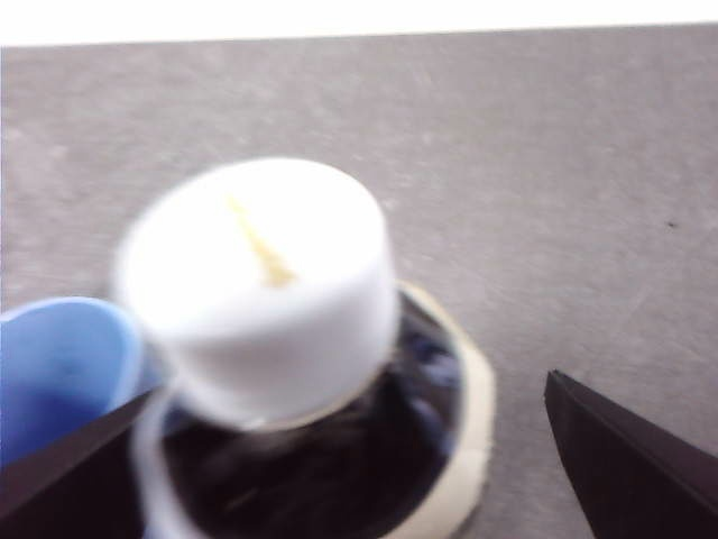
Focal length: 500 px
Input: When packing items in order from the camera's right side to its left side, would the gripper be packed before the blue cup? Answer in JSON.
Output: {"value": "yes"}
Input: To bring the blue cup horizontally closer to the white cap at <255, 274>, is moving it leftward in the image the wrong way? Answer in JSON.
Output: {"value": "yes"}
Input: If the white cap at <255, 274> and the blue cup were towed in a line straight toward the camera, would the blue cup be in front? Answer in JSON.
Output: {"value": "no"}
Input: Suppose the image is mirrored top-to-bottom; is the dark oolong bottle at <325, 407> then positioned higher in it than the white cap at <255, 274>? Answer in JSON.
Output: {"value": "yes"}
